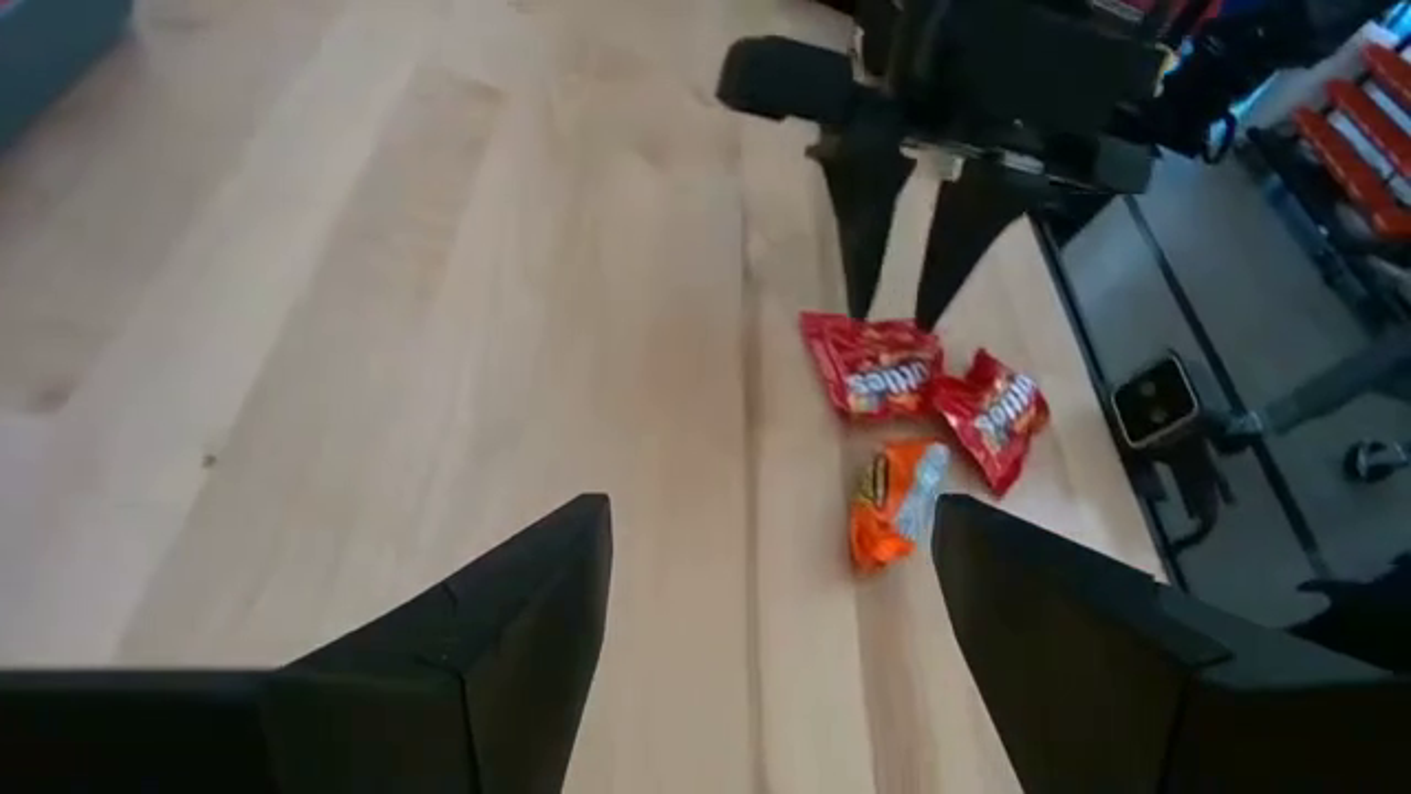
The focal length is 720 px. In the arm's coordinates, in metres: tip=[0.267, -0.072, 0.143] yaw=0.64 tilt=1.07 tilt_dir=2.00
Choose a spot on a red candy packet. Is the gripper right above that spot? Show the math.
Red candy packet: pixel (874, 356)
Where the gripper would land: (567, 756)
Gap right in the picture ≈ 0.128 m
Gap up in the picture ≈ 0.195 m
Picture right, in the arm's axes = (cos(yaw), sin(yaw)) = (cos(0.64), sin(0.64)) = (0.802, 0.597)
Picture up, in the arm's axes = (-sin(yaw), cos(yaw)) = (-0.597, 0.802)
Move = gap right · picture right + gap up · picture up = 0.128 · (0.802, 0.597) + 0.195 · (-0.597, 0.802) = (-0.014, 0.233) m
Goal = tip + move = (0.267, -0.072) + (-0.014, 0.233) = (0.253, 0.161) m
Length of the move = √((-0.014)² + 0.233²) = 0.233 m
Lined up (within 0.02 m)? 0.233 ≥ 0.02, so no
